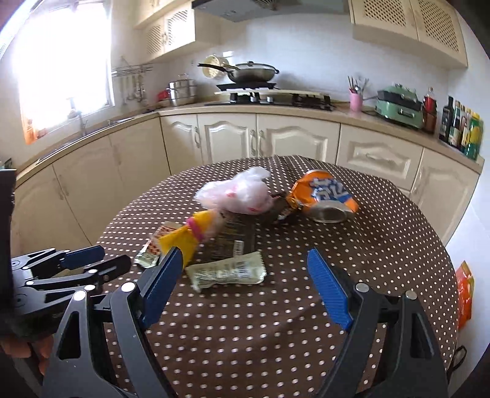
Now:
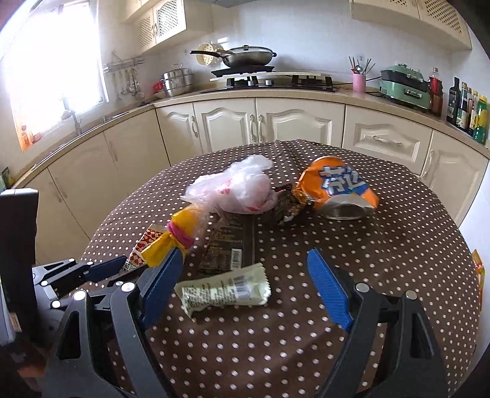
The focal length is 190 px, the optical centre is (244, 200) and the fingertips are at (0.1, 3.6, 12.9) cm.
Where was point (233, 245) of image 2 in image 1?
[236, 237]
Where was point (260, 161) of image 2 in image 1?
[260, 172]
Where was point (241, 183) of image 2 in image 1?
[244, 189]
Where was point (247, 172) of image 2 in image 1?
[249, 181]
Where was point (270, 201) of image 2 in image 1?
[267, 204]
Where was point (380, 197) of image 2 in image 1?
[362, 206]
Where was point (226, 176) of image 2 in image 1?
[232, 183]
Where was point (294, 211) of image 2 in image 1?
[286, 213]
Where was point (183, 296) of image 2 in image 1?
[194, 276]
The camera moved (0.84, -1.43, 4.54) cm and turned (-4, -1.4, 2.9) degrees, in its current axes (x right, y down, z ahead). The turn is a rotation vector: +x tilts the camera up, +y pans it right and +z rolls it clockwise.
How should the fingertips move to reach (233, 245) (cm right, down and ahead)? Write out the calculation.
Match in image 1: (236, 237)
Lens distortion: small
Without the rotation = (236, 237) rotated by (4, 1.4, -2.9) degrees = (242, 224)
Disparity in y = 224 - 245 = -21 px
Pixels from centre = 224 - 200 = 24 px
Depth = (focal length * move down - pixels from centre * move ahead) / disparity = (190 * (-1.43) - 24 * 4.54) / (-21) = (-271.7 - 108.96) / (-21) = -380.66 / (-21) = 18.1 cm
Right of the camera = (x - centre x) * depth / focal length = (233 - 244) * 18.1 / 190 = -1.0 cm
Down from the camera = (y - centre y) * depth / focal length = (245 - 200) * 18.1 / 190 = 4.3 cm
Offset = (right, down, depth) - fingertips = (-1.0, 4.3, 18.1) - (0.1, 3.6, 12.9) = (-1.1, 0.7, 5.2) cm
Would the fingertips close on that exact spot? no
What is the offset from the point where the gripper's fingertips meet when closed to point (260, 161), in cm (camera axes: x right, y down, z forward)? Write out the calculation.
Match in image 1: (260, 172)
Lens distortion: small
Without the rotation = (260, 172) rotated by (4, 1.4, -2.9) degrees = (263, 157)
Disparity in y = 157 - 161 = -4 px, too small to triangulate
Depth ≈ 19.0 cm
Right of the camera = (x - centre x) * depth / focal length = (260 - 244) * 19.0 / 190 = 1.6 cm
Down from the camera = (y - centre y) * depth / focal length = (161 - 200) * 19.0 / 190 = -3.9 cm
Offset = (right, down, depth) - fingertips = (1.6, -3.9, 19.0) - (0.1, 3.6, 12.9) = (1.5, -7.5, 6.1) cm
Would the fingertips close on that exact spot? no
